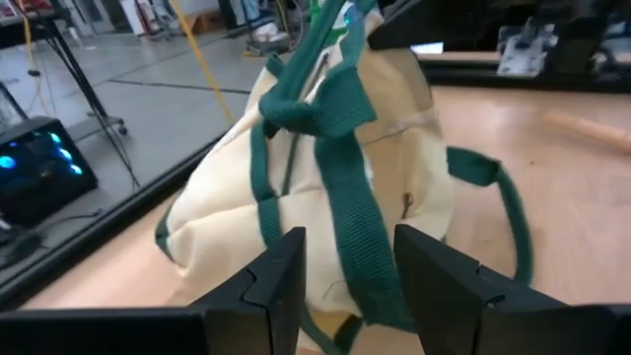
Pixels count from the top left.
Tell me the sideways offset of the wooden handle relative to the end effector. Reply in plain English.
Around 271 mm to the right.
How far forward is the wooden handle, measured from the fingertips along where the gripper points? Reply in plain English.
The wooden handle is 215 mm ahead.
